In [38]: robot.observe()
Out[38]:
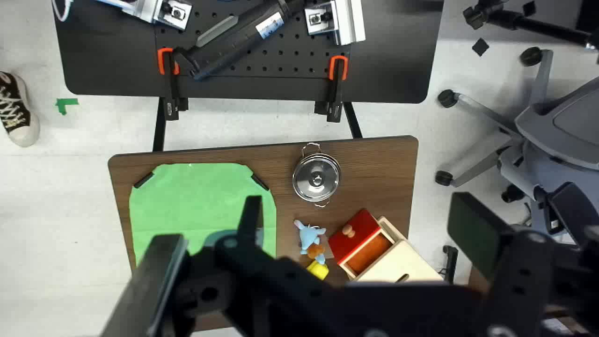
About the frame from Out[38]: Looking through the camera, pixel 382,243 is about 68.3cm away.
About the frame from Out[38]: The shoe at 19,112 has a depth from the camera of 120.7cm.
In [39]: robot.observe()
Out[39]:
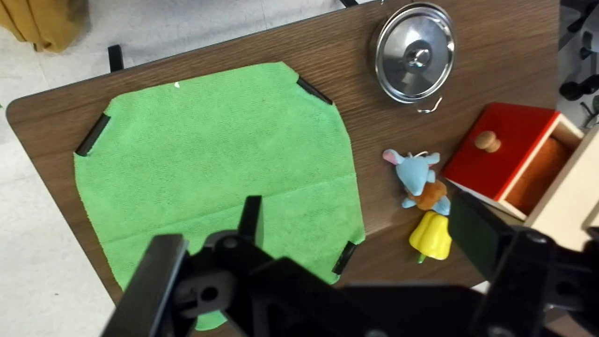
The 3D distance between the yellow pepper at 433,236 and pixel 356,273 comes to 11.2cm.
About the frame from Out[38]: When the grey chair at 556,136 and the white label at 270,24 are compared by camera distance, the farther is the grey chair.
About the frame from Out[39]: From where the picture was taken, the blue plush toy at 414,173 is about 39.4cm away.
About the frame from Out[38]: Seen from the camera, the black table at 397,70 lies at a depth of 66.1cm.
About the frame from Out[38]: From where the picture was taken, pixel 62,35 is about 56.3cm away.
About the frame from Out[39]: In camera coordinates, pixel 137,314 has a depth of 8.3cm.
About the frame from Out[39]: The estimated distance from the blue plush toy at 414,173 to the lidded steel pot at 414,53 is 13.1cm.
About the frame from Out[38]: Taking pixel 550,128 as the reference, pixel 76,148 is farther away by 31.7cm.
